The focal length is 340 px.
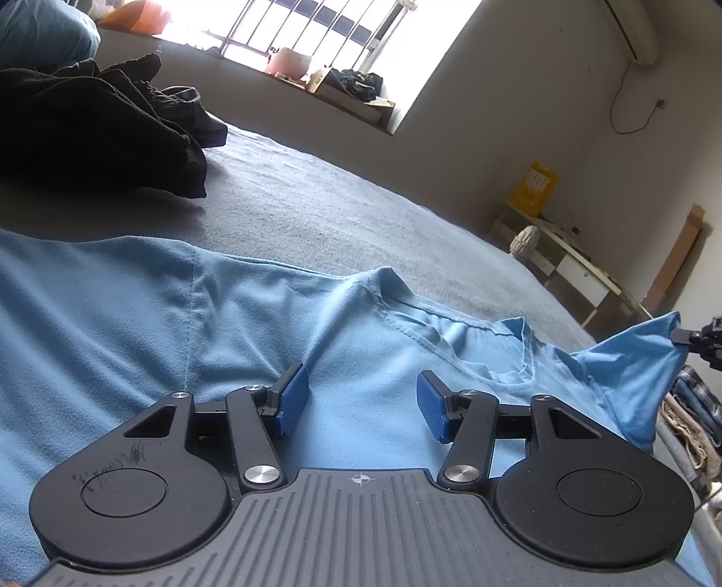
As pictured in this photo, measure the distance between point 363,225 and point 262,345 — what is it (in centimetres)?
27.9

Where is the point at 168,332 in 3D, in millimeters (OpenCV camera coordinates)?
(-79, 14, 122)

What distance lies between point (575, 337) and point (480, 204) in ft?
3.919

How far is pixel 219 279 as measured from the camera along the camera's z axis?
0.529ft

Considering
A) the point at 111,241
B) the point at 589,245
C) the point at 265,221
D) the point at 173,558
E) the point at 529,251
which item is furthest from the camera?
the point at 589,245

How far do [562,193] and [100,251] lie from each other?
7.038 feet

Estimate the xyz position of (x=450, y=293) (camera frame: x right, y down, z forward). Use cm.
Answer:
(9.3, -0.5, 35.4)

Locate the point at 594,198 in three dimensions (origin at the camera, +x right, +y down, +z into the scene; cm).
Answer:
(133.9, -56.9, 155.5)

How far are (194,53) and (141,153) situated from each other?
1129 mm

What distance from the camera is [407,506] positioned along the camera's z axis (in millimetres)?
50

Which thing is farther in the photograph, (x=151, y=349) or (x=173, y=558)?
(x=151, y=349)

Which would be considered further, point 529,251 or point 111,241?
point 529,251

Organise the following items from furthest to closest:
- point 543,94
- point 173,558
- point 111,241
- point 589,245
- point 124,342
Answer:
1. point 589,245
2. point 543,94
3. point 111,241
4. point 124,342
5. point 173,558

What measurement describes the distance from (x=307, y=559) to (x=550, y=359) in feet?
1.229

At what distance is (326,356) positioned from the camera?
165mm

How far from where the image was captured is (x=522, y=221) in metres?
1.523

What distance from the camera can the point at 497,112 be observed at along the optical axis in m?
1.334

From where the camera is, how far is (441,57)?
113.4 cm

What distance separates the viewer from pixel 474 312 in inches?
13.62

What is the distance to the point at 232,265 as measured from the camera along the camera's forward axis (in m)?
0.173

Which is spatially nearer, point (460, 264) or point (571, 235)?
point (460, 264)

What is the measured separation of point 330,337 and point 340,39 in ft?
6.657

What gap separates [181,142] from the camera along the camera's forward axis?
188 mm
